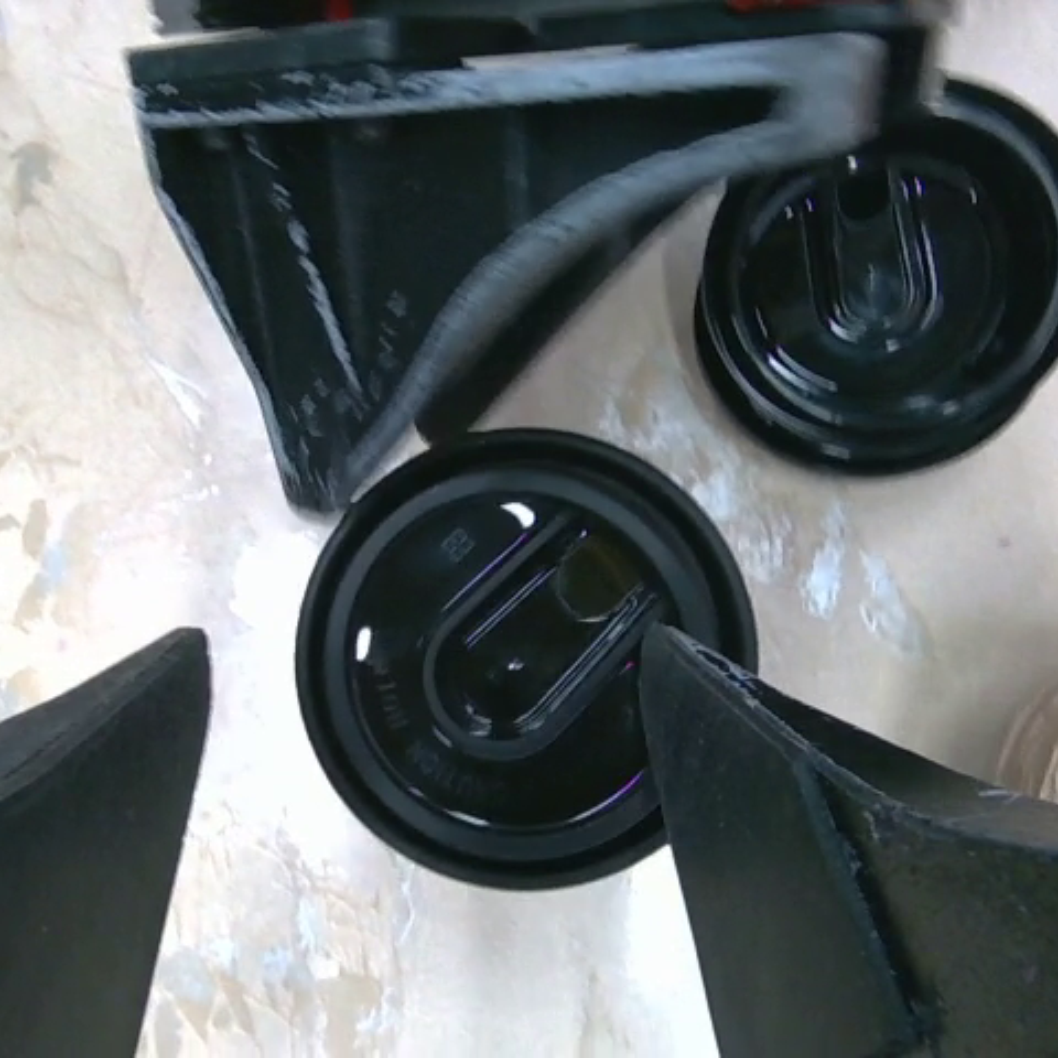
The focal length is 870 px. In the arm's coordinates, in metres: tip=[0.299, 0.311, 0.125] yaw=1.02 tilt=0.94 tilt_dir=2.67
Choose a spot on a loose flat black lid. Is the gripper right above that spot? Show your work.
Loose flat black lid: pixel (900, 274)
Going straight down, the gripper lands at: (431, 642)
Offset right in the picture ≈ 0.115 m
Offset up in the picture ≈ 0.093 m
Picture right, in the arm's axes = (cos(yaw), sin(yaw)) = (cos(1.02), sin(1.02)) = (0.523, 0.852)
Picture up, in the arm's axes = (-sin(yaw), cos(yaw)) = (-0.852, 0.523)
Move = offset right × picture right + offset up × picture up = 0.115 × (0.523, 0.852) + 0.093 × (-0.852, 0.523) = (-0.019, 0.147) m
Goal = tip + move = (0.299, 0.311) + (-0.019, 0.147) = (0.280, 0.458) m
Length of the move = √((-0.019)² + 0.147²) = 0.148 m
Lined up (within 0.02 m)? 0.148 ≥ 0.02, so no
